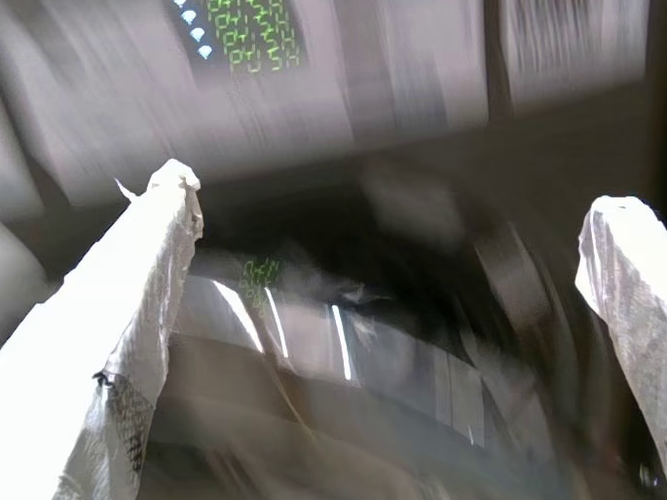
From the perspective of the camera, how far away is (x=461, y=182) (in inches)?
17.99

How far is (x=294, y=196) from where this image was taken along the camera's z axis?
17.03 inches

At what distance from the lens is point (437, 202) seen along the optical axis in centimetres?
46.3

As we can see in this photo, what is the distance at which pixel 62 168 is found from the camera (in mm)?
382

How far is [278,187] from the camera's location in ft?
1.395

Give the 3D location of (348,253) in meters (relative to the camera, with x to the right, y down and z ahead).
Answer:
(0.010, 0.002, 0.470)

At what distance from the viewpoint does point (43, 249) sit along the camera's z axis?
16.08 inches

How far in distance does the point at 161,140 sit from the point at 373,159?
139 mm

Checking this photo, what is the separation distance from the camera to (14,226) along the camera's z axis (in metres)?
0.395

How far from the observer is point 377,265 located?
1.577 ft

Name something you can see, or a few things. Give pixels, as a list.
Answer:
- blurred washer control panel (255,26)

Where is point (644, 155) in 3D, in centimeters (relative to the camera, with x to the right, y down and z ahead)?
(24.1, -7.4, 49.0)

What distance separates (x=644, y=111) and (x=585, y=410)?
0.312 m
